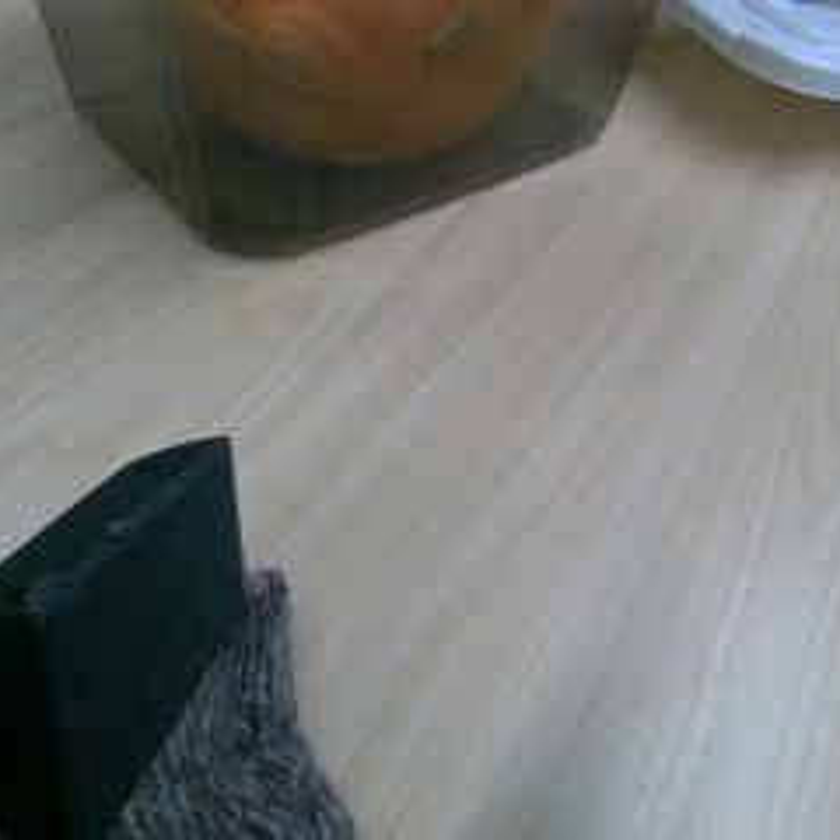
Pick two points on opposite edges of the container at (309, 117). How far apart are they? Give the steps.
Real span ≈ 19.5 cm
Opposite edges: (96, 127), (600, 127)
Span in pixels = 600 − 96 = 504 px
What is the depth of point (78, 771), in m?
0.063
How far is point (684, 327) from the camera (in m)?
0.266
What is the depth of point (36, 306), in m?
0.220
